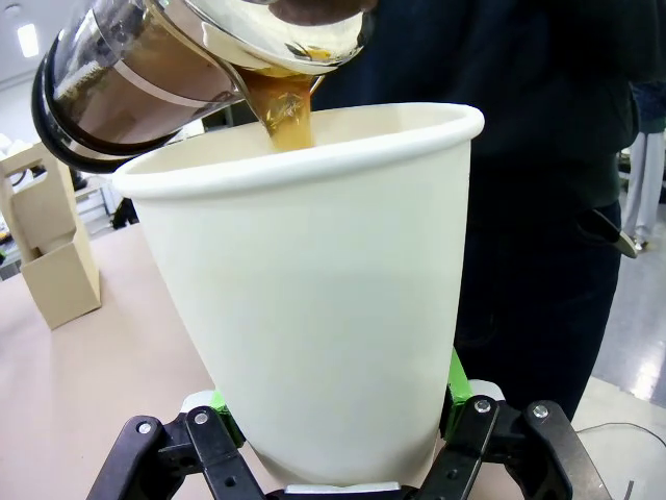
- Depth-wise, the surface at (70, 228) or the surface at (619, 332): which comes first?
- the surface at (70, 228)
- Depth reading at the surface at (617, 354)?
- 134.5 cm
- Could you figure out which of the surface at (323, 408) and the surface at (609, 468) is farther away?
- the surface at (609, 468)
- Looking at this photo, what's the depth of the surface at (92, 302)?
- 41.2 cm
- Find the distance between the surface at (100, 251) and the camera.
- 63.9 cm
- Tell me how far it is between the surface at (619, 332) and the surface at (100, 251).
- 207.8 cm
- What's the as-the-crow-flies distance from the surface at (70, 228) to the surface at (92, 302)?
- 12.6 cm
